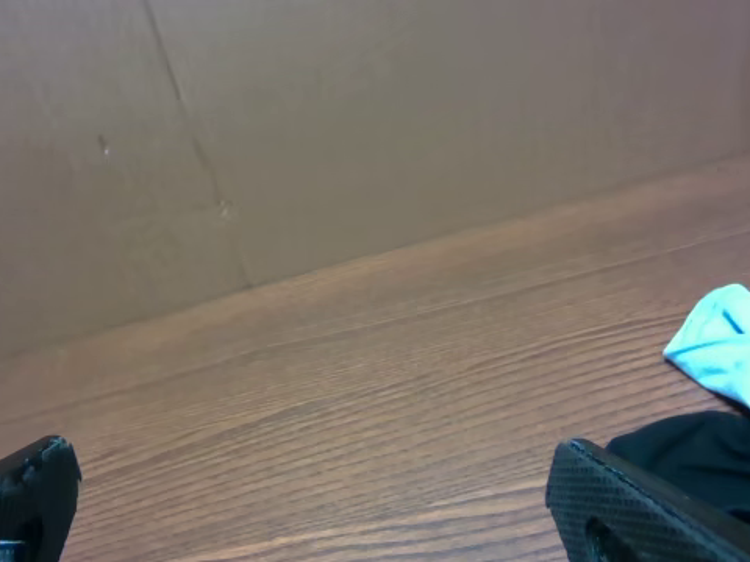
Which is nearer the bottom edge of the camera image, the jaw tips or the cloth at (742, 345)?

the jaw tips

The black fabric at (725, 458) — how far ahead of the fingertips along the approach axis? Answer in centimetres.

12.5 centimetres

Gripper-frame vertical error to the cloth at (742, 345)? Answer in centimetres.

down by 8.9 centimetres

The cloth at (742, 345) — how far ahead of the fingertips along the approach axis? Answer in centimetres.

18.5 centimetres

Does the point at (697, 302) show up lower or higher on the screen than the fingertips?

higher

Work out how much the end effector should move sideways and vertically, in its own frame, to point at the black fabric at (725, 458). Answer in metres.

right by 0.210 metres, down by 0.118 metres

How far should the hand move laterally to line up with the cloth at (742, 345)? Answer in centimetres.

right by 25.5 centimetres

